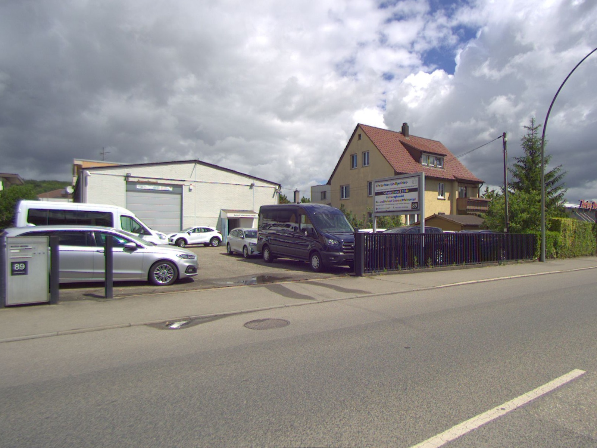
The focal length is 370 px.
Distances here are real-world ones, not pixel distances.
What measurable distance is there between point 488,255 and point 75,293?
17.8 metres

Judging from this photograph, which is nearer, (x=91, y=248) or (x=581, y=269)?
(x=91, y=248)

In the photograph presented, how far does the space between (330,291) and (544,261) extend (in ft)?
43.0

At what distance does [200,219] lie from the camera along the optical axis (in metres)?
30.1

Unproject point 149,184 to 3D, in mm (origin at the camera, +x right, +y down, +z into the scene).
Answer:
(-11150, -2797, 28156)

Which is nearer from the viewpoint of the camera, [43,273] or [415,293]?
[43,273]

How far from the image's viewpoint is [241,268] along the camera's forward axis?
12663 mm

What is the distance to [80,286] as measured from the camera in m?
8.90

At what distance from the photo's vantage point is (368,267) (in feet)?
39.4

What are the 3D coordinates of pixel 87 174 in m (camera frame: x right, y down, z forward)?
(-14.45, -3.25, 26.00)

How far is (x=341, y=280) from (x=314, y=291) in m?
1.82

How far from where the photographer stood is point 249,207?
3237cm

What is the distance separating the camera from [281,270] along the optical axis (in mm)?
12310

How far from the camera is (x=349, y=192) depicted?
35771 millimetres

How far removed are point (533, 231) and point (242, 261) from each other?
14609 millimetres

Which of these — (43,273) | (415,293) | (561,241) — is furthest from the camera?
(561,241)

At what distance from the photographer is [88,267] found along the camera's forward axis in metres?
9.18

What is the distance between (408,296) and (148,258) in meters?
6.56

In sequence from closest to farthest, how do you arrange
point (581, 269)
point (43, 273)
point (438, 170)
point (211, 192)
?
point (43, 273) < point (581, 269) < point (211, 192) < point (438, 170)

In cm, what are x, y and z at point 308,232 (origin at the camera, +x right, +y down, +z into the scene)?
(37, 28, 1297)

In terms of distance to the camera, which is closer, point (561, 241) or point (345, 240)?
point (345, 240)

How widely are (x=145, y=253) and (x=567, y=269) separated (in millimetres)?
15313

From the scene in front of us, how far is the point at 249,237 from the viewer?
18.1 metres
